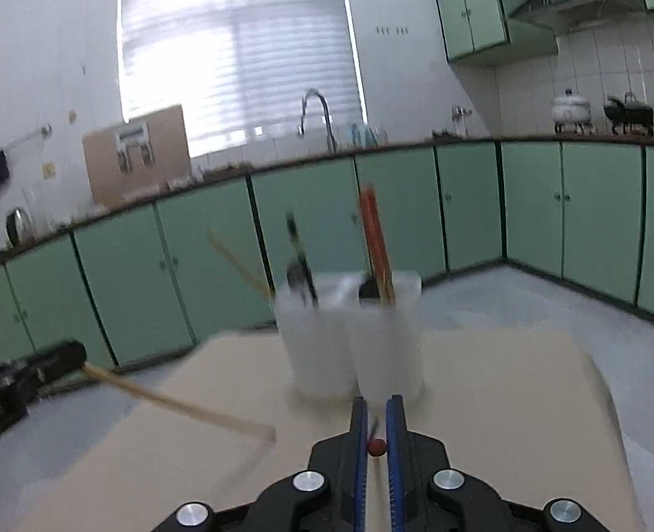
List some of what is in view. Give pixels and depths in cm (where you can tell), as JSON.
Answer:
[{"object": "pale wooden chopstick", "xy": [179, 405]}, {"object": "beige table", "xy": [499, 384], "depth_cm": 36.9}]

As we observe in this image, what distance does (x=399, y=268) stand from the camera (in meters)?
1.915

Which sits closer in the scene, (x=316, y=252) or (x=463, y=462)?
(x=463, y=462)

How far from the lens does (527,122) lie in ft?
7.458

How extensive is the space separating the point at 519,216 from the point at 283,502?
216.7 centimetres

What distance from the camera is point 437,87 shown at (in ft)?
7.658

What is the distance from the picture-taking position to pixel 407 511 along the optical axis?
0.212ft

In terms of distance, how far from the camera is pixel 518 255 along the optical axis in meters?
1.998

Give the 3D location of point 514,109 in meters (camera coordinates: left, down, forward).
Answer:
(-1.316, -1.194, 2.357)

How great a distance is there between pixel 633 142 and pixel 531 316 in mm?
903

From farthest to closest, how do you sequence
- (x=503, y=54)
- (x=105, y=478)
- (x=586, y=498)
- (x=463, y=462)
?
(x=503, y=54), (x=105, y=478), (x=463, y=462), (x=586, y=498)

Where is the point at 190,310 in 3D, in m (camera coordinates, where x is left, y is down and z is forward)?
(0.643, 0.192, 1.687)

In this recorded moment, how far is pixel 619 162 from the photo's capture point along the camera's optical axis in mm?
1181

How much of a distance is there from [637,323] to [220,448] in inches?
65.39

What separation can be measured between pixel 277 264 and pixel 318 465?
1685mm

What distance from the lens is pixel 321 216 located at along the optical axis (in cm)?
174.3

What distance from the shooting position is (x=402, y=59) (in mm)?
2230

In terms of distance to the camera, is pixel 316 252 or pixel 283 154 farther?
pixel 283 154
